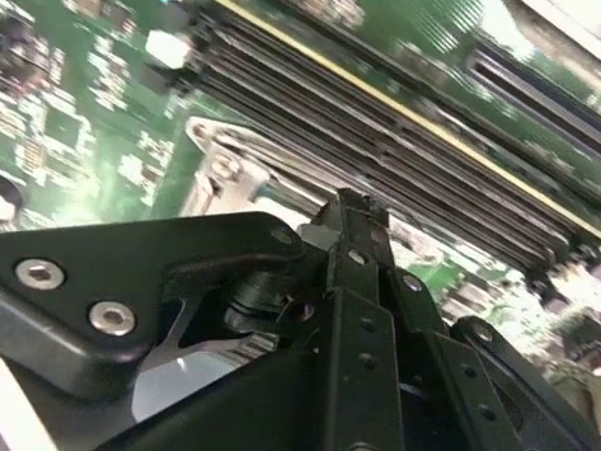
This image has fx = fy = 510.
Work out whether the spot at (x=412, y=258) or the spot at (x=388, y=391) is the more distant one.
In terms of distance to the camera, between the spot at (x=412, y=258) and the spot at (x=388, y=391) the larger belongs to the spot at (x=412, y=258).

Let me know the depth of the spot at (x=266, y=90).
From where the picture was taken, the spot at (x=266, y=90) is about 6 inches away.

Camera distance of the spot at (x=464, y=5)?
In camera coordinates, the spot at (x=464, y=5) has a depth of 5 inches.

